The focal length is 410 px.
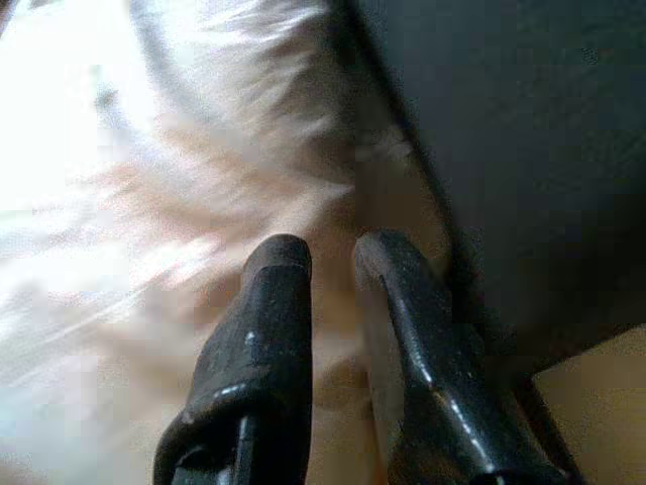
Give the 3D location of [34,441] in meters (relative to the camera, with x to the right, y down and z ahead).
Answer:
(-0.151, 0.108, 0.213)

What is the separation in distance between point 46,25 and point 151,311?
1.226 feet

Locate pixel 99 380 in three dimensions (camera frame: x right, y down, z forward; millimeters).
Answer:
(-123, 80, 223)

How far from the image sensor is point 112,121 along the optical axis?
31.8cm

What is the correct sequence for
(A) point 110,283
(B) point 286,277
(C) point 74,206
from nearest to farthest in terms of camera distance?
(B) point 286,277, (A) point 110,283, (C) point 74,206

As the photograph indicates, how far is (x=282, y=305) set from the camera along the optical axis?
0.065 meters

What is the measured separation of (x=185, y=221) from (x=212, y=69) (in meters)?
0.151

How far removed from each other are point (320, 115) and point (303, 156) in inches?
2.24

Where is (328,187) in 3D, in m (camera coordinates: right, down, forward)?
(0.005, -0.034, 0.281)

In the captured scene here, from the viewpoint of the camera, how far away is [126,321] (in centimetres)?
23.3

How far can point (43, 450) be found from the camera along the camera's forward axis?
0.690 feet

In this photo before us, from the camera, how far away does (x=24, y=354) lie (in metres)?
0.235

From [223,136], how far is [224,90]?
0.168ft

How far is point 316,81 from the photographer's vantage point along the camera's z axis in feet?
1.142

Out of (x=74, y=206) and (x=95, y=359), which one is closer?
(x=95, y=359)

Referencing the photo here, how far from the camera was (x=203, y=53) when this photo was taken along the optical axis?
0.351m

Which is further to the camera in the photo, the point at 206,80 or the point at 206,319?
the point at 206,80

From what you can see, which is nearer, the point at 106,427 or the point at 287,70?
the point at 106,427

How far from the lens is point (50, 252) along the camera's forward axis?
0.874 ft

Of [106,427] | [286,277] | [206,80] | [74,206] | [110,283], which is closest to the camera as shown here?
[286,277]

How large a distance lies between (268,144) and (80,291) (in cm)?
15.4

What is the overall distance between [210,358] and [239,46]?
0.346m

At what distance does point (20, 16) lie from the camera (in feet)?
1.443
